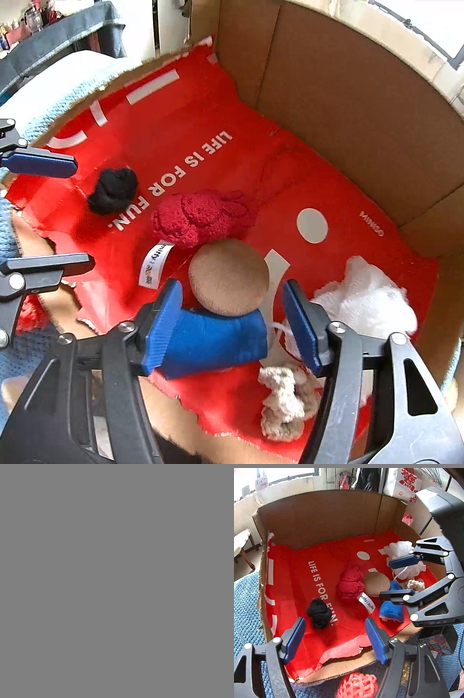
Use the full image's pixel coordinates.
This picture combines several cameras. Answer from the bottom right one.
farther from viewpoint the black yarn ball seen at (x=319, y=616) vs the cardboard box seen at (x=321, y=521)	cardboard box
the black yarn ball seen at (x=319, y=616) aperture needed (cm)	4
